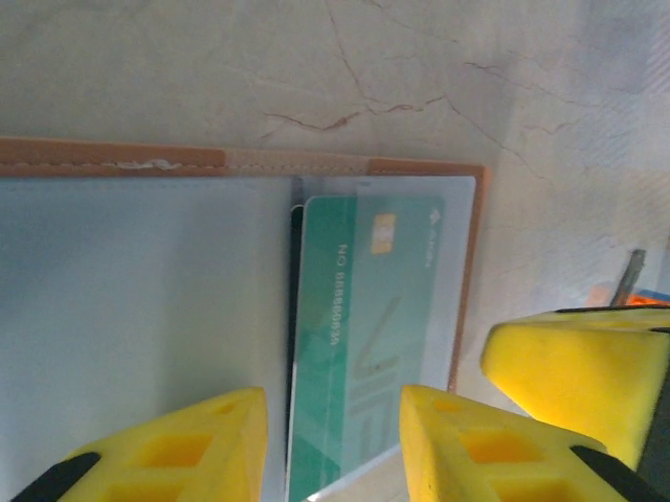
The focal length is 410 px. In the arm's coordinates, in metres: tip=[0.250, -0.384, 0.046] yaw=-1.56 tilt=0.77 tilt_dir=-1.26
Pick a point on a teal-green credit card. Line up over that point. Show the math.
Teal-green credit card: pixel (361, 325)
Spot straight below the gripper: (294, 383)
Gap right in the image ≈ 0.023 m
Gap up in the image ≈ 0.009 m
Image right, in the arm's axes = (cos(yaw), sin(yaw)) = (cos(-1.56), sin(-1.56)) = (0.011, -1.000)
Image up, in the arm's axes = (-sin(yaw), cos(yaw)) = (1.000, 0.011)
Move = gap right × image right + gap up × image up = 0.023 × (0.011, -1.000) + 0.009 × (1.000, 0.011) = (0.009, -0.023) m
New position = tip + move = (0.250, -0.384) + (0.009, -0.023) = (0.259, -0.407) m
Length of the move = √(0.009² + (-0.023)²) = 0.025 m
Lined up already (within 0.02 m)? 0.025 ≥ 0.02, so no
